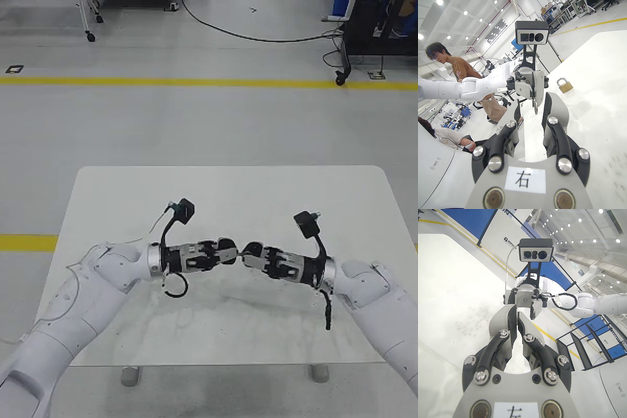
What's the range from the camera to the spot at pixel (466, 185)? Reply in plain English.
The spot at pixel (466, 185) has a depth from the camera of 0.31 m.

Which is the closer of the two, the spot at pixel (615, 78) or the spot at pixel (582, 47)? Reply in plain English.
When the spot at pixel (615, 78) and the spot at pixel (582, 47) are compared by distance to the camera, the closer is the spot at pixel (615, 78).

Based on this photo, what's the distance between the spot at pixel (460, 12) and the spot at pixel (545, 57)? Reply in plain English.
A string stretched from the spot at pixel (460, 12) to the spot at pixel (545, 57) would measure 4.00 m.

